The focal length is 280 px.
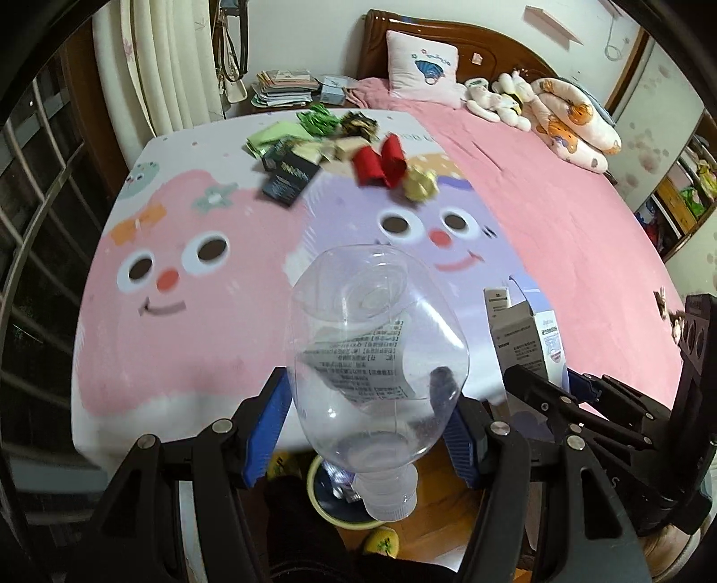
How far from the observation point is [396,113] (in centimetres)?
57.1

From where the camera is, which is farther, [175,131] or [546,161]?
[546,161]

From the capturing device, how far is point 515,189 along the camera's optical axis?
0.724 meters

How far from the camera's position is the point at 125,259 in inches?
11.30

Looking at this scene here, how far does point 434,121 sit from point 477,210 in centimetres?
69.8

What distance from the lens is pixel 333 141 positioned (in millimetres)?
461

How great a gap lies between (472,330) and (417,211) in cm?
19.2

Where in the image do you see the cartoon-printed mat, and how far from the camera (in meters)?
(187, 286), 0.284 meters

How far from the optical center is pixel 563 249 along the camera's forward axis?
63.6cm

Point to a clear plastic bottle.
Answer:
[373,354]

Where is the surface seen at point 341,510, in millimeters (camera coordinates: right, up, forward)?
(-42, -564, 599)

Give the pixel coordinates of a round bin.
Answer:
[322,502]

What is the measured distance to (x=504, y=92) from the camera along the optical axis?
1.062 m

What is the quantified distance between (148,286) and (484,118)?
1458 mm

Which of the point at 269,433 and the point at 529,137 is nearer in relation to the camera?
the point at 269,433

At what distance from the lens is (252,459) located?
0.066 m

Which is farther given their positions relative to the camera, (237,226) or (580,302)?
(580,302)

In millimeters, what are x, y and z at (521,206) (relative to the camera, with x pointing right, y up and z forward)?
(490, 287, 684)

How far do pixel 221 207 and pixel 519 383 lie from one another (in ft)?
1.320

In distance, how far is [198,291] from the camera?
283 mm

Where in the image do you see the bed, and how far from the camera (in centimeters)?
(559, 216), 72.4 centimeters
